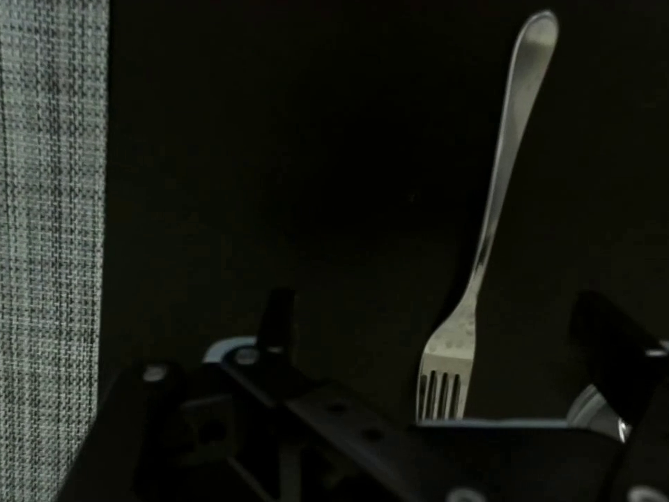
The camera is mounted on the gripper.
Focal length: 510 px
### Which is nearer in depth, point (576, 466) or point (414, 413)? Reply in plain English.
Point (576, 466) is nearer the lens.

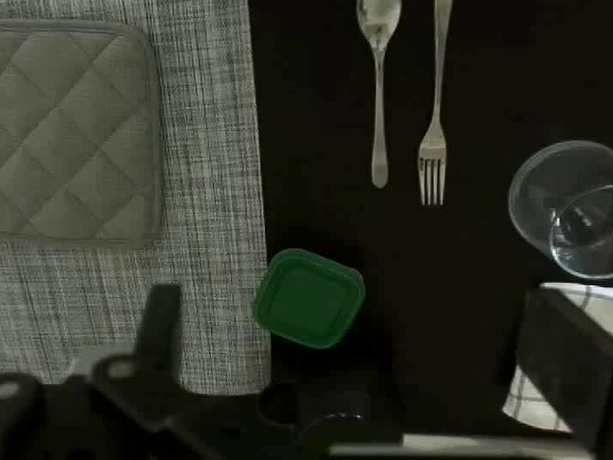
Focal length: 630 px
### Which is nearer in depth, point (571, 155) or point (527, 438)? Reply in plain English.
Point (571, 155) is nearer the lens.

